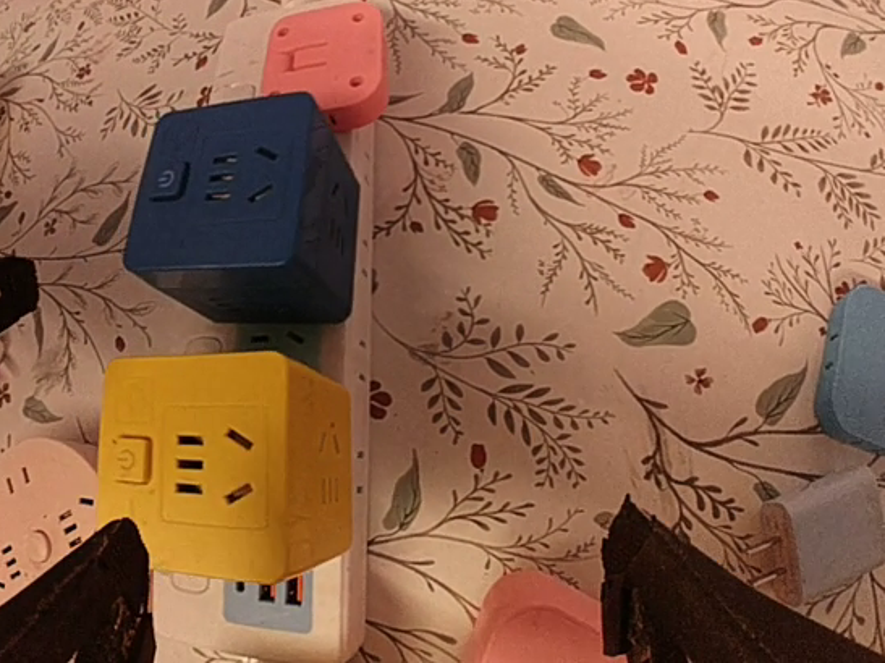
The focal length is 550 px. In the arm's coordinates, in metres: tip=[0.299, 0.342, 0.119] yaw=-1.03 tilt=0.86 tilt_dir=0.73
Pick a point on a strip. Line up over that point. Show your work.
Strip: at (364, 372)
Going straight down, the gripper lands at: (441, 521)
Offset right in the image ≈ -0.025 m
Offset up in the image ≈ 0.057 m
Image right, in the arm's axes = (cos(yaw), sin(yaw)) = (cos(-1.03), sin(-1.03)) = (0.515, -0.857)
Image up, in the arm's axes = (-sin(yaw), cos(yaw)) = (0.857, 0.515)
Move = offset right · image right + offset up · image up = -0.025 · (0.515, -0.857) + 0.057 · (0.857, 0.515) = (0.036, 0.051) m
Target = tip + move = (0.299, 0.342) + (0.036, 0.051) = (0.335, 0.393) m
Distance to move = √(0.036² + 0.051²) = 0.062 m
Lined up before moving (within 0.02 m)? 0.062 ≥ 0.02, so no
